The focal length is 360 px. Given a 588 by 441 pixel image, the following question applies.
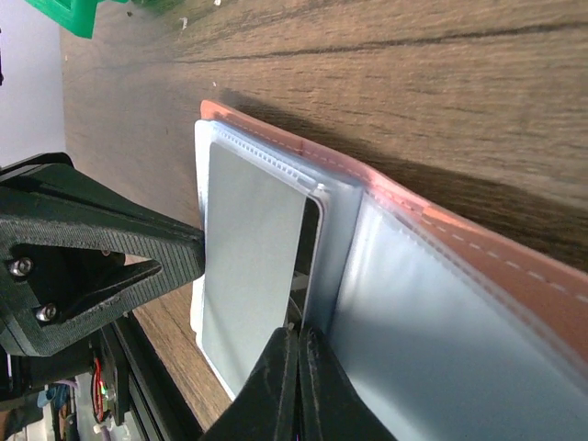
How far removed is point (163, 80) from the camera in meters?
0.19

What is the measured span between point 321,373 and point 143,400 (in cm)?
26.6

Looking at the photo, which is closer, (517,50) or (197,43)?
(517,50)

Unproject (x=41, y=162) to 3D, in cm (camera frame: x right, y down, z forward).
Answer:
(-12.1, -2.8, 17.1)

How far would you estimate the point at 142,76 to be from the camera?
0.708 feet

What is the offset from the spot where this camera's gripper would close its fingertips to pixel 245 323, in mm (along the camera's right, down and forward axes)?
(-18, 3, 34)

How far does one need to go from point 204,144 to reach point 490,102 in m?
0.10

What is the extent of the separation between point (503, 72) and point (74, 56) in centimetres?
47.7

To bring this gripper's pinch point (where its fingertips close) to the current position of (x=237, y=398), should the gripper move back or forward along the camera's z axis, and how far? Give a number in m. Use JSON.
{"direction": "back", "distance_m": 0.036}

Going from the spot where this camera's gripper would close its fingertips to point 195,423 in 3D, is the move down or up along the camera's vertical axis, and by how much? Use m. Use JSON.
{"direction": "down", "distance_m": 0.082}

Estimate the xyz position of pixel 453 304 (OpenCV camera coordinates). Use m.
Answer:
(0.034, 0.018, 0.076)

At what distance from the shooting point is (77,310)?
0.14 m

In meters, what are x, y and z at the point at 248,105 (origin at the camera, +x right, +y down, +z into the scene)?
(-0.015, -0.040, 0.125)

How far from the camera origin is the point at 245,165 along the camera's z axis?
12.1 cm

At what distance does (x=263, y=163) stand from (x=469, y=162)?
0.06 metres

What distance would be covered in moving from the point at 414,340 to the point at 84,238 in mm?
111

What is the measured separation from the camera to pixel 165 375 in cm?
24.3

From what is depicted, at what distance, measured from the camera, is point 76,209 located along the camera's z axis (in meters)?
0.13

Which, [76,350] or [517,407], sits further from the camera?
[76,350]

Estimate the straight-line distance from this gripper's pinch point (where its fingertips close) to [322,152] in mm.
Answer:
53

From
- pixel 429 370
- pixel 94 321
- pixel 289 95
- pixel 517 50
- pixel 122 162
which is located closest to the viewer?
pixel 517 50

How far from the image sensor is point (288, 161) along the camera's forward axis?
0.347ft

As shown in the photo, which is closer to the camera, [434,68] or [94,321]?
[434,68]

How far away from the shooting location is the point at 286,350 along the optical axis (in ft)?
0.26

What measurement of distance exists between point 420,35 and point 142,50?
192 mm

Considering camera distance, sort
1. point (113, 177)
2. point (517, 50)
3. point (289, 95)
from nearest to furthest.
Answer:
point (517, 50) < point (289, 95) < point (113, 177)

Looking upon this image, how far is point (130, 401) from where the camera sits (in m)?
0.31
